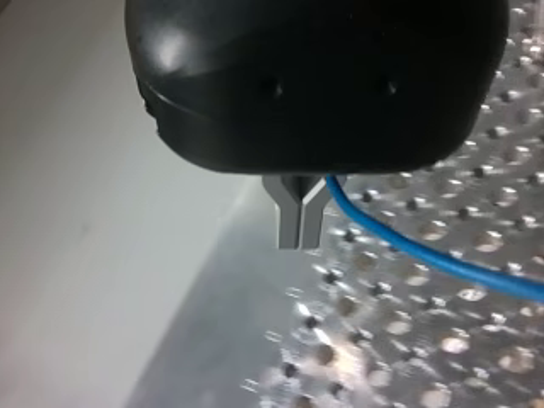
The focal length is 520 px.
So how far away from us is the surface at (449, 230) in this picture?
Roughly 0.20 m

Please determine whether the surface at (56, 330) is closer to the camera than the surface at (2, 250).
Yes

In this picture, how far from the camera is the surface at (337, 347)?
Roughly 0.19 m

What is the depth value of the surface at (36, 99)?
Roughly 1.72 m

